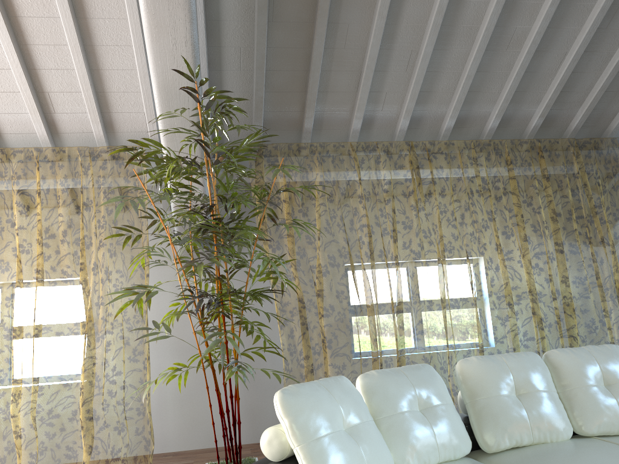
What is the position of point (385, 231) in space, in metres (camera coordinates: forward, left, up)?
(10.30, -1.47, 0.01)

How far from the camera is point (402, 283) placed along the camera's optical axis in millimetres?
10122

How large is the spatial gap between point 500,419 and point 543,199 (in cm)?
854

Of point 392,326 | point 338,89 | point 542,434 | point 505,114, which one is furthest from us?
point 392,326

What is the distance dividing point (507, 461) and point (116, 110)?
365 cm

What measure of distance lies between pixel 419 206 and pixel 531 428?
26.8ft

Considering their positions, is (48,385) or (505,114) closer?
(505,114)

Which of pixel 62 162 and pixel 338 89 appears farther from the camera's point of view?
pixel 62 162

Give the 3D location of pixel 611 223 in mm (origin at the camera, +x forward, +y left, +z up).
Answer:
(8814, -4965, 144)

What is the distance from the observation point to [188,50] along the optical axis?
326 centimetres

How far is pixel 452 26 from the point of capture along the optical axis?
4.04 metres

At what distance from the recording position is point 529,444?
2427 mm

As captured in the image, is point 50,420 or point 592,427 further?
point 50,420

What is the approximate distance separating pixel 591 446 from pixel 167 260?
12.7 ft

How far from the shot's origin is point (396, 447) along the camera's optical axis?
2.20m

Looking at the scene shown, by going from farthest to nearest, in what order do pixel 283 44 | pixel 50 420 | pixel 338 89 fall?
pixel 50 420
pixel 338 89
pixel 283 44

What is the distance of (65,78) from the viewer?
396 centimetres

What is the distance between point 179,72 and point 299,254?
7876mm

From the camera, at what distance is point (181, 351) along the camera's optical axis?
4.98 metres

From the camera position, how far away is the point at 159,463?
4.41 metres

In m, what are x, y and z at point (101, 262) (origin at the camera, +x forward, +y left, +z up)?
(10.76, 4.17, -0.61)

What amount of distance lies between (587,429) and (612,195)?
8666 mm

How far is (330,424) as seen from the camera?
1.98 m
